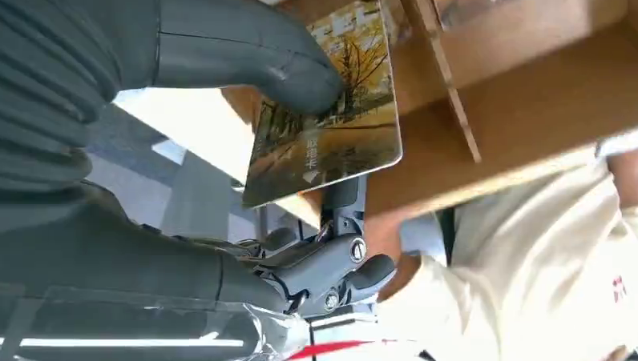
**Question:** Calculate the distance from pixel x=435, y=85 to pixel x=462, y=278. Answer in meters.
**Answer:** 0.602 meters

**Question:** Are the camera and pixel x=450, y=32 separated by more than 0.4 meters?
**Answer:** no

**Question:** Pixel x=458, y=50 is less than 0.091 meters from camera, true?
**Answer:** no

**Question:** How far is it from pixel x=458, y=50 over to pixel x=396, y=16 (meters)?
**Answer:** 0.042 meters

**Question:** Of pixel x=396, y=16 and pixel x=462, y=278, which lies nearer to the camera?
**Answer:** pixel x=396, y=16

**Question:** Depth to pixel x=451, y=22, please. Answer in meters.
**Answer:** 0.184 meters

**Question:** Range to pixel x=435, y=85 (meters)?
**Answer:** 0.209 meters

